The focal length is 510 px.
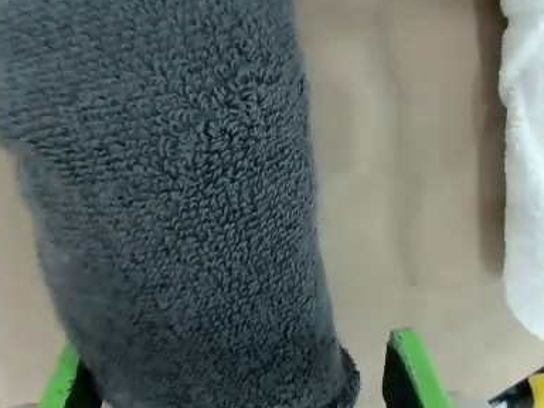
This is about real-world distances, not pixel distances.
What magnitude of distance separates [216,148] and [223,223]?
0.050 ft

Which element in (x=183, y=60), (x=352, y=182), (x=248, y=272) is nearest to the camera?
(x=183, y=60)

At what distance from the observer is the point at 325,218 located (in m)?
0.198

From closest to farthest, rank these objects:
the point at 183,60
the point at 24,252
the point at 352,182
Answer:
the point at 183,60 < the point at 24,252 < the point at 352,182

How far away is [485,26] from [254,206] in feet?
0.498

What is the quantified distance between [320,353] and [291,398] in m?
0.014

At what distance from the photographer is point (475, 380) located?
27.0 centimetres

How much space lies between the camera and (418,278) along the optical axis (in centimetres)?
22.6

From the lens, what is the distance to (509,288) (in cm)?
21.8

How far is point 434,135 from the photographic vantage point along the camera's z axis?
0.203m

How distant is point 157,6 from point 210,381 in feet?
0.274

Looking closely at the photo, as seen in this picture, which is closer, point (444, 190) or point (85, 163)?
point (85, 163)

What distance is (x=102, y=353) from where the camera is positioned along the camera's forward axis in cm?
11.2

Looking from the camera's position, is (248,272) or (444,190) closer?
(248,272)

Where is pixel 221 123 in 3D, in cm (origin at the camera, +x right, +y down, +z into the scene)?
(-0.9, -1.4, 9.2)

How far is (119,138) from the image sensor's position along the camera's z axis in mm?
88

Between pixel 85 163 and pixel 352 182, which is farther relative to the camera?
pixel 352 182

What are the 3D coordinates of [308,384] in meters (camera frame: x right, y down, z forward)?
(0.010, 0.046, 0.126)

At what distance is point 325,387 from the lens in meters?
0.130

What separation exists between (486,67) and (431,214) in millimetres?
68

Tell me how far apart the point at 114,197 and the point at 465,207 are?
174 millimetres

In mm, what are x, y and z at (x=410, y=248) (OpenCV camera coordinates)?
(60, 19, 218)

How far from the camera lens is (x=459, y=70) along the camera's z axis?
197 millimetres
